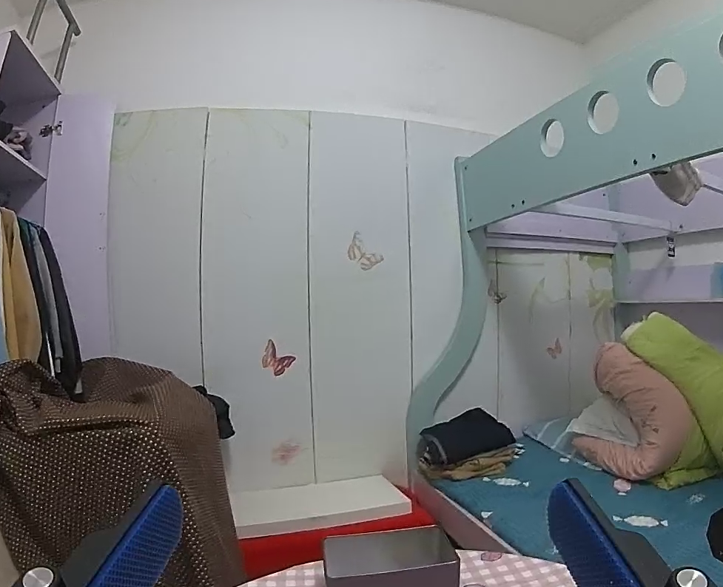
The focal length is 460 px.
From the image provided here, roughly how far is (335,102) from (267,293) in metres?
0.860

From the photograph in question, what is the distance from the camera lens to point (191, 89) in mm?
1660

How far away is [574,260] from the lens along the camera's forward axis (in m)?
2.071

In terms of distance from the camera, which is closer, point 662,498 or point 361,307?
point 662,498

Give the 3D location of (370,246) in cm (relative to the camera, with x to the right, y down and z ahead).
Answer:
(3.5, -18.6, 180.7)

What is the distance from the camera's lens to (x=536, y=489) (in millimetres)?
1369

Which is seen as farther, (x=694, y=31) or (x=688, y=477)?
(x=688, y=477)

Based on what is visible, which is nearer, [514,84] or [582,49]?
[514,84]

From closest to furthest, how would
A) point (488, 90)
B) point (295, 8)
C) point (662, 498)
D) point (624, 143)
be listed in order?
point (624, 143) < point (662, 498) < point (295, 8) < point (488, 90)

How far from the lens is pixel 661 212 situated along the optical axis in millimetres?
1852

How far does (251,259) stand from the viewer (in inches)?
66.05

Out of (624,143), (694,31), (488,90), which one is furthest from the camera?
(488,90)

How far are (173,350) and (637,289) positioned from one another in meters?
2.141

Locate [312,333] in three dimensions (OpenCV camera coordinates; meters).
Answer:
(-0.185, 0.148, 1.723)

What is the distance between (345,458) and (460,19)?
221.7 centimetres

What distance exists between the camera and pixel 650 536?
92.4cm

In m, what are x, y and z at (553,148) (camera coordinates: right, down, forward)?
(0.620, -0.492, 1.364)

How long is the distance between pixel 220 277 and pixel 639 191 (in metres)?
2.011

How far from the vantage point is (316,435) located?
5.572 feet

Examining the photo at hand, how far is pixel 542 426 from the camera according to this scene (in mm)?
1888

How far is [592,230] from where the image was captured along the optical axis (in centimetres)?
207.2

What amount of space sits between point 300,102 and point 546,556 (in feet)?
5.992

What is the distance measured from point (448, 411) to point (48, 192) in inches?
71.44
